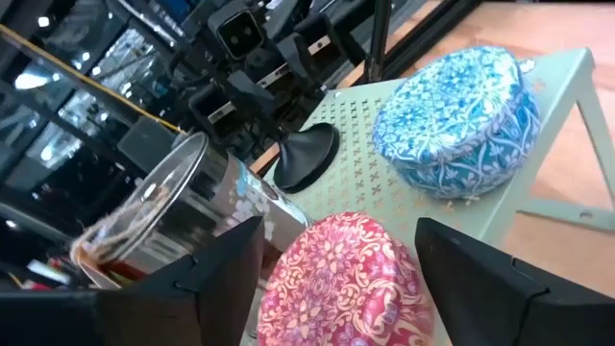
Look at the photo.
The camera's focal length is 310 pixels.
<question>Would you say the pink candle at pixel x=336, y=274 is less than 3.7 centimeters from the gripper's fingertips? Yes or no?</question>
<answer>Yes</answer>
